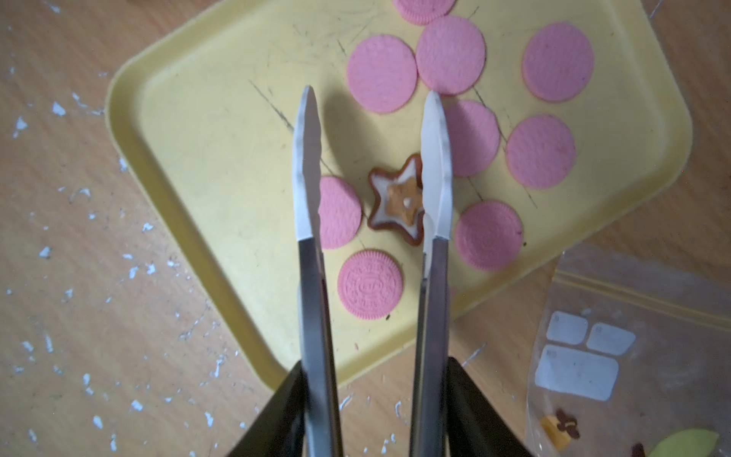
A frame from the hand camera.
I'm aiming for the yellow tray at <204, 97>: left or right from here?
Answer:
Left
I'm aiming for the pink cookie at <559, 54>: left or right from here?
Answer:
Right
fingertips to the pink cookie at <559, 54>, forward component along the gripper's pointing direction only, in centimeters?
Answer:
13 centimeters
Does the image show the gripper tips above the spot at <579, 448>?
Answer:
Yes
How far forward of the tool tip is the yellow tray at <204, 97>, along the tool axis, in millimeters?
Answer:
112 millimeters
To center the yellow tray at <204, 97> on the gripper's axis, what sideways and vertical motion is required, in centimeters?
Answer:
Left: 10 centimeters, up: 8 centimeters
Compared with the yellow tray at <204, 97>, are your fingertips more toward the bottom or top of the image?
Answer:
Bottom
